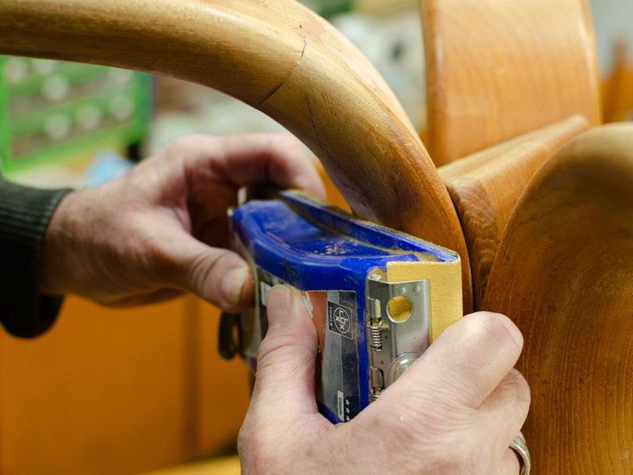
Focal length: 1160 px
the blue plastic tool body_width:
0.10m.
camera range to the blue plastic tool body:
0.58m.
